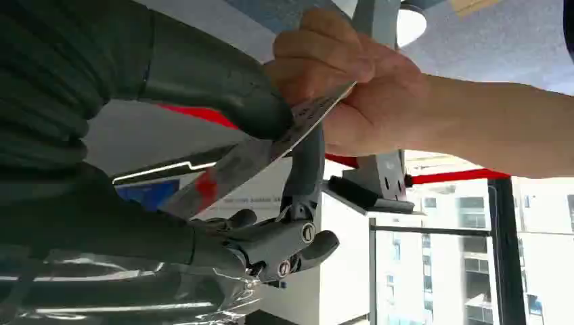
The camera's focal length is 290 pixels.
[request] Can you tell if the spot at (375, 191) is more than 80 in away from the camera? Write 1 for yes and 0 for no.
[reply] 0
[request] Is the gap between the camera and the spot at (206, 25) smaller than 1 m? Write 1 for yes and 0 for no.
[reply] 0
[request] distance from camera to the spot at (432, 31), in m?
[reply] 1.717 m
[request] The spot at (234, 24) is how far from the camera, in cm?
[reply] 170.7 cm
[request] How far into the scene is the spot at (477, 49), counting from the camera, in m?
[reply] 1.872 m
